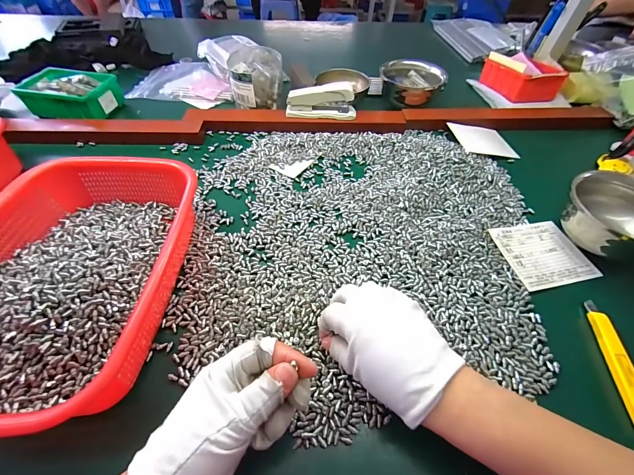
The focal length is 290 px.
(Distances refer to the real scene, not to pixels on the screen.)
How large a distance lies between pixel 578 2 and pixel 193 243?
2.643 ft

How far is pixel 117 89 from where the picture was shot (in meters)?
0.557

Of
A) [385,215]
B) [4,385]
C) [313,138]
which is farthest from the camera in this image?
[313,138]

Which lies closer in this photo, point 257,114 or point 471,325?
point 471,325

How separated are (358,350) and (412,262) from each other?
6.34 inches

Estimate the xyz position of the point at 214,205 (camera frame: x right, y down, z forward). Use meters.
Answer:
(-0.147, -0.046, 0.414)

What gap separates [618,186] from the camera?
0.364 metres

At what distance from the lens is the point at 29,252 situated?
0.317 meters

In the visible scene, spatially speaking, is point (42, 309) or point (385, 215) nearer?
point (42, 309)

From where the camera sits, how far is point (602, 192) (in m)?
0.370

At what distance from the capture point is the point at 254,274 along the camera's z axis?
13.39 inches

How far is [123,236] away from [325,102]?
0.377 metres

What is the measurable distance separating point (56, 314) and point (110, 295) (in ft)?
0.138

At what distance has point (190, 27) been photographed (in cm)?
206.0

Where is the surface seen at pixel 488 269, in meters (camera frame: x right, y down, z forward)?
(0.207, 0.038, 0.349)

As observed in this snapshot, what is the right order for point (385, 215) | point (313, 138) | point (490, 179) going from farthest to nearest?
1. point (313, 138)
2. point (490, 179)
3. point (385, 215)

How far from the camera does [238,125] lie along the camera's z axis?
53.7 cm

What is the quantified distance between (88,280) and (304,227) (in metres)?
0.239

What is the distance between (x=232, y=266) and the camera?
1.133 ft

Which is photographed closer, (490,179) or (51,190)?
(51,190)

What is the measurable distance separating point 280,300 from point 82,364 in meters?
0.185

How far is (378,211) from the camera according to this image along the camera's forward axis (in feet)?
1.319

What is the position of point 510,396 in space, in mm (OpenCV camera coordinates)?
(136, 111, 202)
